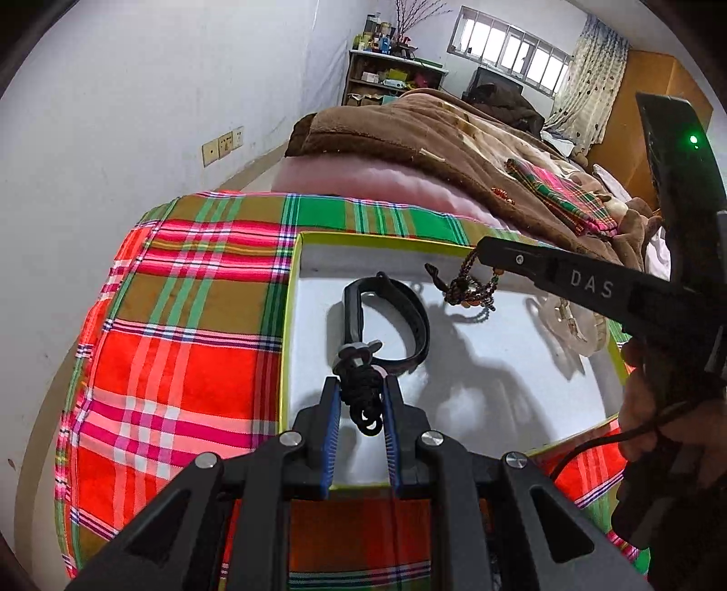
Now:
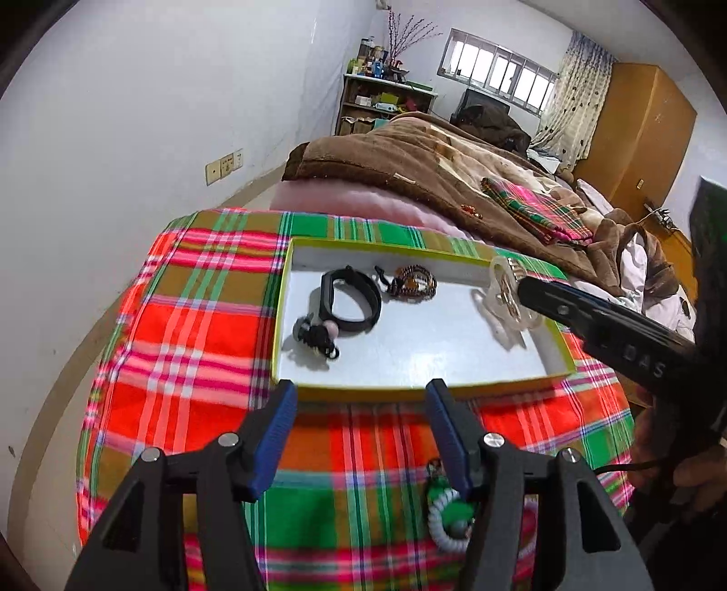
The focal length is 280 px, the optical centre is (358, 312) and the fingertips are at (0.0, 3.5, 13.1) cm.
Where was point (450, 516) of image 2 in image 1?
out of view
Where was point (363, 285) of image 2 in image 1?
[401, 299]
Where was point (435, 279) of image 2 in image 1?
[492, 289]
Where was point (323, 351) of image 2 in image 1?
[359, 418]
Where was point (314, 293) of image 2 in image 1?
[333, 313]
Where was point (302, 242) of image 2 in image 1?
[314, 237]
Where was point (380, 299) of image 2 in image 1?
[428, 323]
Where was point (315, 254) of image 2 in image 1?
[330, 254]
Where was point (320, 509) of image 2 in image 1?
out of view
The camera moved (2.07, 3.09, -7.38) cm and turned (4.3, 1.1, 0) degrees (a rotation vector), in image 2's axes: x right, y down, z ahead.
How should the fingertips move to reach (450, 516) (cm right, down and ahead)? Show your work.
In image 1: out of view, so can't triangulate
Depth: about 14.6 cm
Right of the camera: about 6.2 cm
Down from the camera: about 13.9 cm
Offset = (right, down, depth) - fingertips = (6.2, 13.9, 14.6) - (0.0, 3.5, 13.1) = (6.2, 10.4, 1.5) cm
Would closing now pinch that exact spot? no
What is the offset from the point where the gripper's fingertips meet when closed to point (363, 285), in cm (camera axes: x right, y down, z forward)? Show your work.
In image 1: (401, 299)
Lens distortion: small
With the camera's turn undone = (401, 299) rotated by (-4.3, -1.1, 0) degrees = (395, 320)
Parallax in y = 320 - 285 = 35 px
Pixels from centre = 320 - 312 = 8 px
Depth = (focal length * move down - pixels from centre * move ahead) / parallax = (280 * 3.09 - 8 * (-7.38)) / 35 = (865.2 - (-59.04)) / 35 = 924.24 / 35 = 26.4 cm
Right of the camera = (x - centre x) * depth / focal length = (363 - 358) * 26.4 / 280 = 0.5 cm
Down from the camera = (y - centre y) * depth / focal length = (285 - 312) * 26.4 / 280 = -2.5 cm
Offset = (right, down, depth) - fingertips = (0.5, -2.5, 26.4) - (0.0, 3.5, 13.1) = (0.5, -6.0, 13.3) cm
Would closing now pinch that exact spot? no
